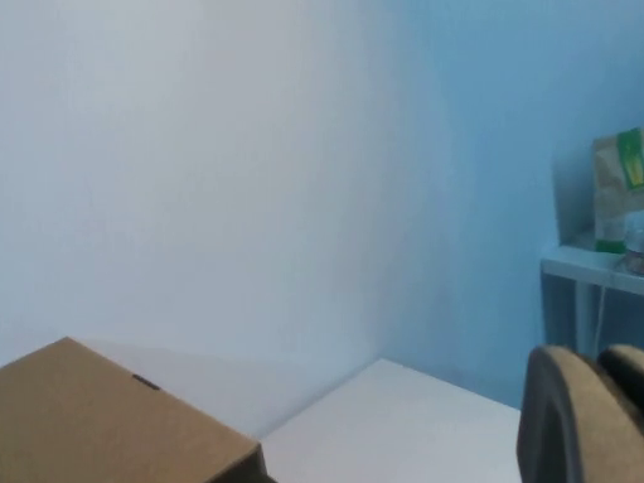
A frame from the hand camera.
line length the point at (473, 42) to the shoe box at (58, 447): 0.97 m.
the shoe box at (58, 447) distance from lens: 0.67 m.
the point at (251, 249) compared to the point at (493, 13), nearer: The point at (251, 249).
range to the point at (24, 286): 0.82 m.
